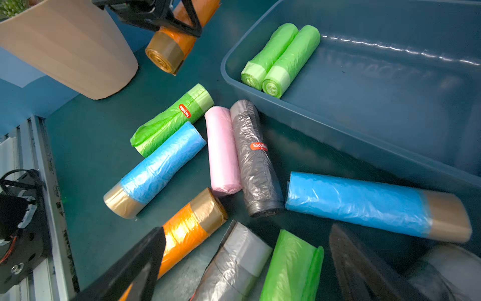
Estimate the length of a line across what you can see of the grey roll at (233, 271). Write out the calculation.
True span ≈ 4.7 cm
Edge pixels: (212, 260), (254, 283)
Span in the image = sqrt((254 - 212)^2 + (283 - 260)^2) = 48 px
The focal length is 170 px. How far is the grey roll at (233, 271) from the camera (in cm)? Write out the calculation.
Distance from the camera = focal length * true span / span in the image = 170 * 4.7 / 48 = 16.6 cm
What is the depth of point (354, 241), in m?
0.078
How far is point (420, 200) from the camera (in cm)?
15.7
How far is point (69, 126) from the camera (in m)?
0.417
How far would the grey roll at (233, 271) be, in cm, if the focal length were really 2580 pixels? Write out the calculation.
Distance from the camera = focal length * true span / span in the image = 2580 * 4.7 / 48 = 252.6 cm
